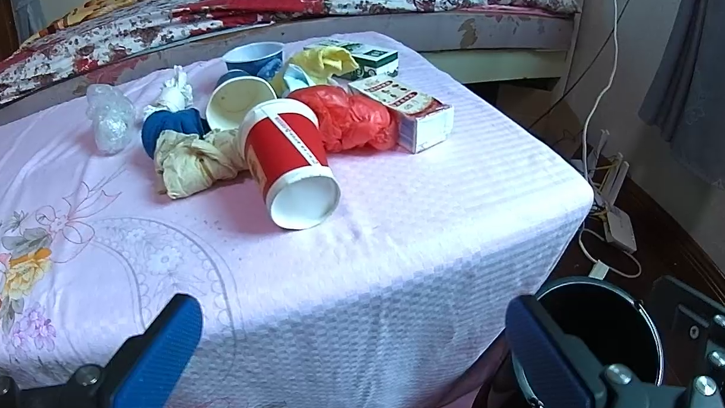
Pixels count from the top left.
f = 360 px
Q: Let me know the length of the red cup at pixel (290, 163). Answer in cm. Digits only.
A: 10.1
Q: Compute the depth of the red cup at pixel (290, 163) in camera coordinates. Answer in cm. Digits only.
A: 23.3
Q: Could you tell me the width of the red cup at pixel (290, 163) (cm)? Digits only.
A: 5.5
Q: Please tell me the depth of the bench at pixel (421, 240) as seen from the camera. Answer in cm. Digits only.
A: 24.8
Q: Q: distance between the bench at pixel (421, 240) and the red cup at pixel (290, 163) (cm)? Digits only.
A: 10.3
